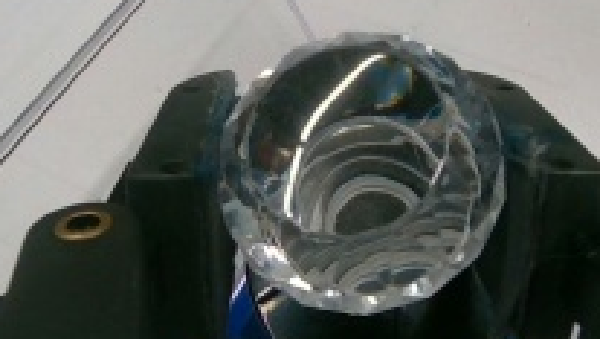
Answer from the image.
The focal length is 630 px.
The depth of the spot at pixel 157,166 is 8 cm.
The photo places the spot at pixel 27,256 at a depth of 7 cm.
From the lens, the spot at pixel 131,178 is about 8 cm away.
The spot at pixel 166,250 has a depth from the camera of 8 cm.
